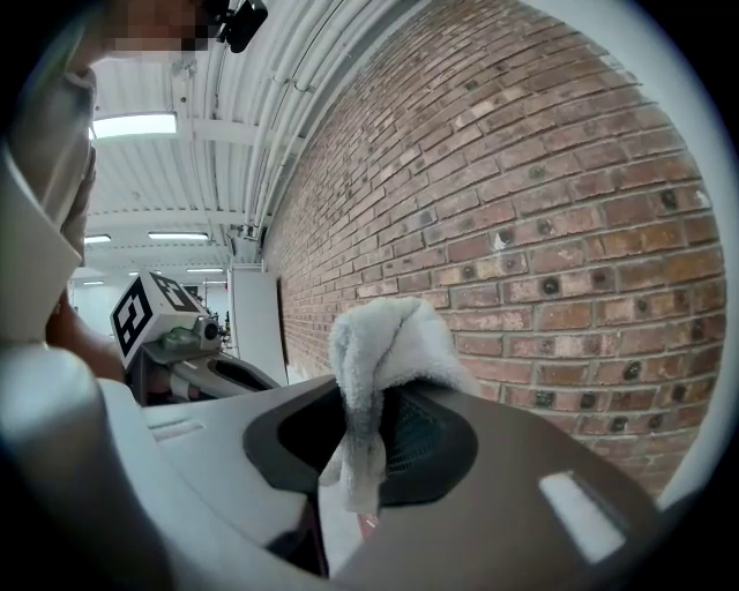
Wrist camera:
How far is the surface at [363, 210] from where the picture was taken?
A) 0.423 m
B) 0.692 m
B) 0.692 m
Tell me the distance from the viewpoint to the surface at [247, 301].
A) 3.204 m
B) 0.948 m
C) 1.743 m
C) 1.743 m
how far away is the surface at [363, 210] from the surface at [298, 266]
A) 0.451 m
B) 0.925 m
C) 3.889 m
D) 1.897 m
B) 0.925 m
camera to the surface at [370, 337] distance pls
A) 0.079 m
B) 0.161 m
A) 0.079 m
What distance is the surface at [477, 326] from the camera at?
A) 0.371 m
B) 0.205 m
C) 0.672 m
A) 0.371 m
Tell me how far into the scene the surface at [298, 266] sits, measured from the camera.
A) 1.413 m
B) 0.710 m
A) 1.413 m
